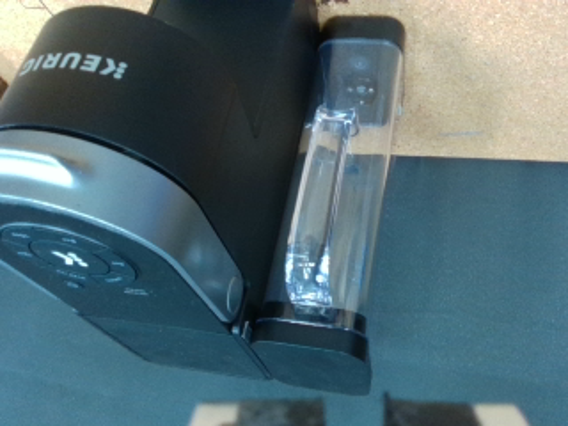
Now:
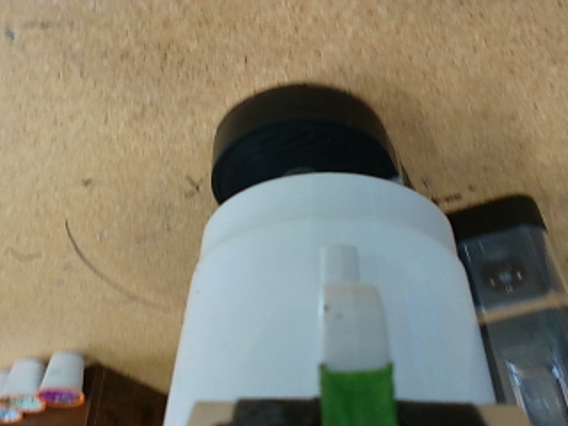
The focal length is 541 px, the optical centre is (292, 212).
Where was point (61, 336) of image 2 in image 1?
out of view
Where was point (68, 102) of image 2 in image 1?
out of view
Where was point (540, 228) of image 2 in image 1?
[398, 49]
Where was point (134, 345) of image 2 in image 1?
hidden
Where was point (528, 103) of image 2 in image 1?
out of view
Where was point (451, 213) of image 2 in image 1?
[337, 16]
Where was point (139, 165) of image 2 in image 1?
out of view
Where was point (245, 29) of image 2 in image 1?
out of view
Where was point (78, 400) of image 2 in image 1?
out of view
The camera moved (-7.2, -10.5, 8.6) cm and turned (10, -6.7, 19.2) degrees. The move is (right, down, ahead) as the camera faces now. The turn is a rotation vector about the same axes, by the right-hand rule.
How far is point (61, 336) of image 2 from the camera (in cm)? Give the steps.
In image 1: out of view, so can't triangulate
Estimated depth ≈ 57.7 cm
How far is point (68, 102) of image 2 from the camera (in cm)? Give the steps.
In image 1: out of view, so can't triangulate
Estimated depth ≈ 33.3 cm
